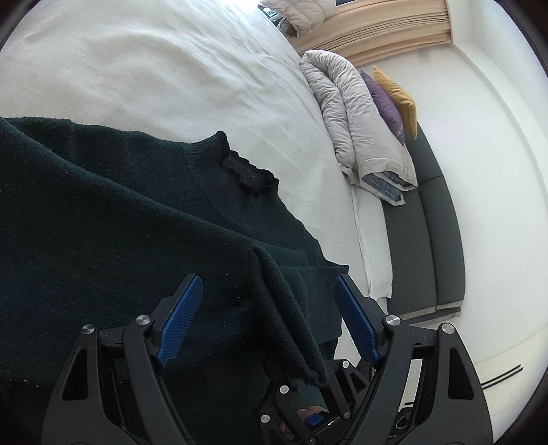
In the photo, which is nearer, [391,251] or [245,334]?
[245,334]

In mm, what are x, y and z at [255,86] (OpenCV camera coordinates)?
(-26, -277, 370)

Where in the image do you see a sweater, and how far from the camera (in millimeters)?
(102,219), 107 millimeters

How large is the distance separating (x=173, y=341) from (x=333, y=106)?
1.157 metres

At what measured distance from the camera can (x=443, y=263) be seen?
42.56 inches

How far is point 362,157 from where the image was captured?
85.8cm

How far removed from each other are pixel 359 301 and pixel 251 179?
20.6cm

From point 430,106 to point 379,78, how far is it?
1051mm

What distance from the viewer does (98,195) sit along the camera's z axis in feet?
0.346

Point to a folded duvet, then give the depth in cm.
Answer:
(356,123), 87.9 cm

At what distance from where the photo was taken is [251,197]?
0.829 ft

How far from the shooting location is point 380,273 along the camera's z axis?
999 mm

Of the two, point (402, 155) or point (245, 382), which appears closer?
point (245, 382)

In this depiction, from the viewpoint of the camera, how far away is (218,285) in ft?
0.597

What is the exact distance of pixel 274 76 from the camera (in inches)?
19.40

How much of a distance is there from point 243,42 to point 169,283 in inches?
22.09

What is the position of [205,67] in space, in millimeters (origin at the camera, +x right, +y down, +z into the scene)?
(-92, -224, 239)

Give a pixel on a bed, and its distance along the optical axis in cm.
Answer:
(154, 68), 16.3 cm

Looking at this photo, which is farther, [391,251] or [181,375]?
[391,251]

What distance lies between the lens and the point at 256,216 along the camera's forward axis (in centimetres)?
25.7
